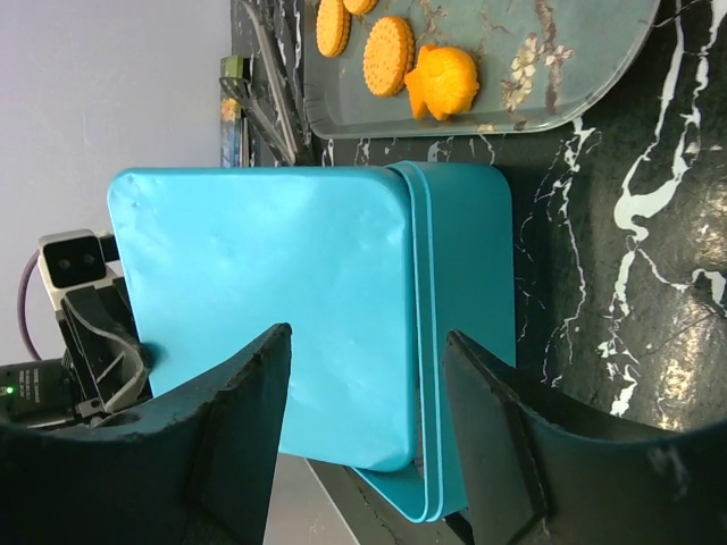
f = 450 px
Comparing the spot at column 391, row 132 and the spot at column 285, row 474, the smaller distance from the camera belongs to the spot at column 391, row 132.
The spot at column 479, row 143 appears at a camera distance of 24cm.
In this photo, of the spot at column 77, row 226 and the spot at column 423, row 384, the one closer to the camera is the spot at column 423, row 384.
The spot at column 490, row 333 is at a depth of 22cm.
